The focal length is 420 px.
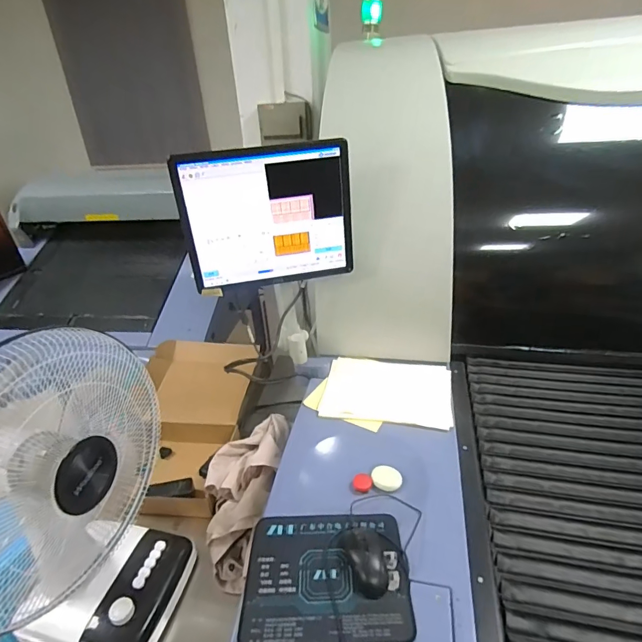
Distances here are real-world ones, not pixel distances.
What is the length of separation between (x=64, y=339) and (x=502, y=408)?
3.083 feet

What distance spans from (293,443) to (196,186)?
1.909 ft

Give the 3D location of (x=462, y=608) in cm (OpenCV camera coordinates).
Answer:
(21.1, 42.8, 61.9)

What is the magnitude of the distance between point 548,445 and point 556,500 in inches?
6.32

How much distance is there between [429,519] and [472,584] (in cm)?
11.9

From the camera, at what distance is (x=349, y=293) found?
3.633 ft

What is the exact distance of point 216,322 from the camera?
165.1cm

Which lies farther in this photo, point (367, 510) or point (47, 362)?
point (367, 510)

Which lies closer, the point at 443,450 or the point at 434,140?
the point at 443,450

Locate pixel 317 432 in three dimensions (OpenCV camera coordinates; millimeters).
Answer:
(-9, 252, 942)

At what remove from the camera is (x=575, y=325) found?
1611mm

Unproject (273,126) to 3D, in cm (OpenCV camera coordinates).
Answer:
(-19.4, -79.3, 169.8)

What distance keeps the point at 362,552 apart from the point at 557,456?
1.553ft

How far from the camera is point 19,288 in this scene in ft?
6.16

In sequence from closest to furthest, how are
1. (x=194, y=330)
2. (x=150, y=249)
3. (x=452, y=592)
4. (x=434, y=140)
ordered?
(x=452, y=592)
(x=434, y=140)
(x=194, y=330)
(x=150, y=249)

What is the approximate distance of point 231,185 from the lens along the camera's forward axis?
0.88m

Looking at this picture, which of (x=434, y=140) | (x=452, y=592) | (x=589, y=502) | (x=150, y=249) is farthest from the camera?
(x=150, y=249)

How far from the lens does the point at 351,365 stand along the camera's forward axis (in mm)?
1153

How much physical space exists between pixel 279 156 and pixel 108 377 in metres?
0.57

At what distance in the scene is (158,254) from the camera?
1.89 meters

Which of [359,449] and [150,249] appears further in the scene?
[150,249]

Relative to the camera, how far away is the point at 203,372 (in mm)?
1583

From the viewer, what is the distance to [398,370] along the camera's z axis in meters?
1.14
